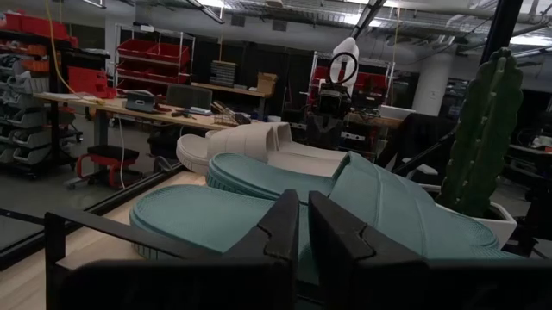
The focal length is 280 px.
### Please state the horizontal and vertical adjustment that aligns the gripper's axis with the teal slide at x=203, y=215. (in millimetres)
The sideways and vertical offset from the gripper's axis to the teal slide at x=203, y=215 is 59 mm left and 43 mm down.

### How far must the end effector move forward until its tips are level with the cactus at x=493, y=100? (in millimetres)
Measured along the approach axis, the fingertips are short of the cactus by 291 mm.

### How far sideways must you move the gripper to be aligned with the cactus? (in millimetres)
Measured sideways from the fingers, the position of the cactus is 287 mm right.

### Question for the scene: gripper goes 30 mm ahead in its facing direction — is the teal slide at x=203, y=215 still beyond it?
yes

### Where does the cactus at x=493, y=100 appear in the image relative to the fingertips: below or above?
The cactus at x=493, y=100 appears above the fingertips in the image.

